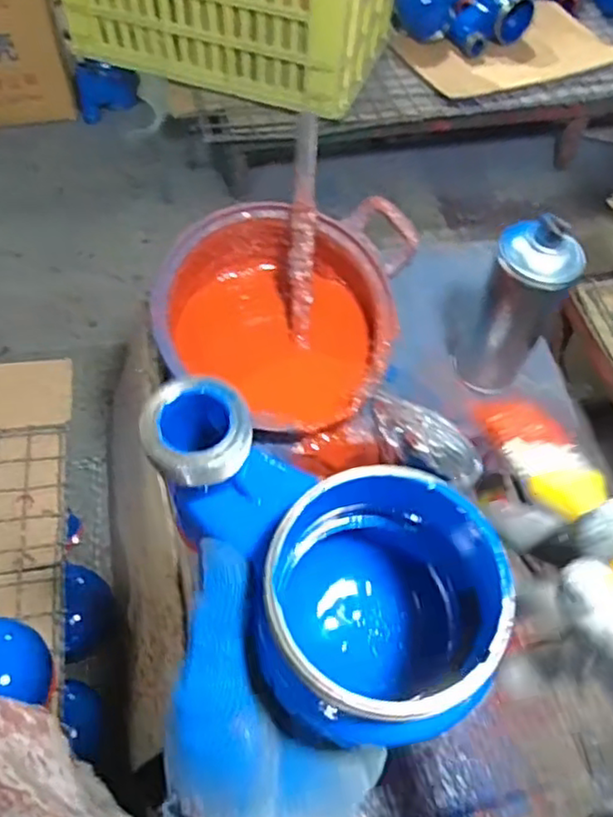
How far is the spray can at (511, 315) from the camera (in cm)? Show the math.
Edge pixels: (564, 221), (461, 377)
Real size ≈ 16.3 cm
Size in pixels = √((564 - 461)² + (377 - 221)²) = 187 px
Focal length ≈ 650 px
Depth = focal length · real size / size in pixels = 650 · 16.3 / 187 = 56.7 cm
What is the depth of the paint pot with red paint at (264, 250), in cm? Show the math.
Edge pixels: (151, 320), (397, 320)
Real size ≈ 22.0 cm
Size in pixels = 397 - 151 = 246 px
Depth = focal length · real size / size in pixels = 650 · 22.0 / 246 = 58.1 cm
